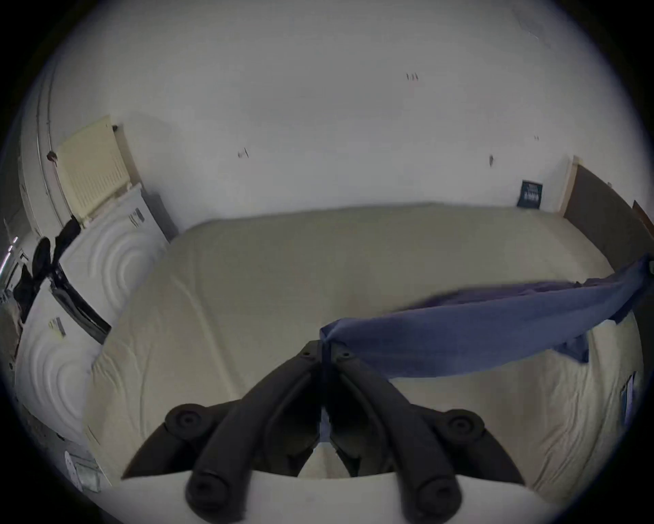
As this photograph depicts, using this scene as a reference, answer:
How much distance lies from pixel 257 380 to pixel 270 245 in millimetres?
390

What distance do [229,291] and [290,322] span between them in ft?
0.644

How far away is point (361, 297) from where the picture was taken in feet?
1.228

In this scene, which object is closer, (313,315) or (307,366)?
(307,366)

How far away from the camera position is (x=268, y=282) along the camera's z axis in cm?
44.4

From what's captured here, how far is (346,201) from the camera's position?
0.728 m

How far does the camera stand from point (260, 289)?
0.428m

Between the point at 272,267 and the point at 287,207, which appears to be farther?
the point at 287,207

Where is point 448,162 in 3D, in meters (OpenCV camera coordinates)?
(0.443, -0.368, 0.560)

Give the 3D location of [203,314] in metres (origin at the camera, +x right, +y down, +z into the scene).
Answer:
(-0.294, 0.121, 0.388)

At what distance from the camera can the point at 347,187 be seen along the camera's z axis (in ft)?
2.261

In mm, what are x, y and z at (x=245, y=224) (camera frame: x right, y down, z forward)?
(-322, -150, 709)

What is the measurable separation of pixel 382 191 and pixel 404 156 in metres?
0.156

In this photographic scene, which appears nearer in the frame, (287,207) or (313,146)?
(313,146)

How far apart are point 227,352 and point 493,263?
0.632 meters

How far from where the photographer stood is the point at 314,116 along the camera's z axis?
525 millimetres

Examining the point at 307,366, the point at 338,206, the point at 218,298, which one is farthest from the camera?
the point at 338,206

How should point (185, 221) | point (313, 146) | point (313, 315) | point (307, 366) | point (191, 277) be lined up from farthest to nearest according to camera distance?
1. point (185, 221)
2. point (313, 146)
3. point (191, 277)
4. point (313, 315)
5. point (307, 366)

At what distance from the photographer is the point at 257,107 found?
19.83 inches

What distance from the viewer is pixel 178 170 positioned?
67.5cm

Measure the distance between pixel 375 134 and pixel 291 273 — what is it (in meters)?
0.525

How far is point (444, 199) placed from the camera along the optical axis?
0.657 m

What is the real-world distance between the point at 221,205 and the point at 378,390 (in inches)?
37.39
